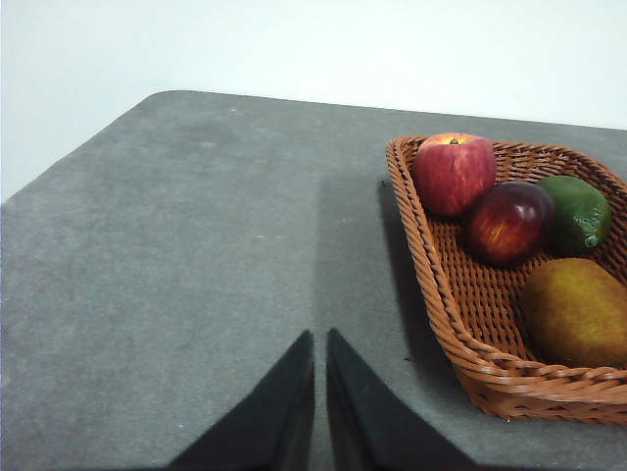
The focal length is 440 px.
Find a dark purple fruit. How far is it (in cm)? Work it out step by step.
Location: (509, 222)
Edges: (508, 182), (508, 267)
Size in the image = 267 - 182 = 85 px
True size: about 6.4 cm
Distance = focal length * true size / size in the image = 440 * 6.4 / 85 = 33.1 cm
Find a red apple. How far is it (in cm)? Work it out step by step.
Location: (453, 174)
Edges: (443, 133), (467, 207)
Size in the image = sqrt((467 - 443)^2 + (207 - 133)^2) = 78 px
True size: about 6.9 cm
Distance = focal length * true size / size in the image = 440 * 6.9 / 78 = 38.9 cm
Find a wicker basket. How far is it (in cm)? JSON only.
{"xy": [460, 325], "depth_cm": 21.1}
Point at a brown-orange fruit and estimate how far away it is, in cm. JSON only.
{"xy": [577, 312], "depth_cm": 24.9}
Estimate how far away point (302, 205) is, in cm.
42.5
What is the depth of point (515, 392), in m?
0.194
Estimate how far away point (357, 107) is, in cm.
71.4
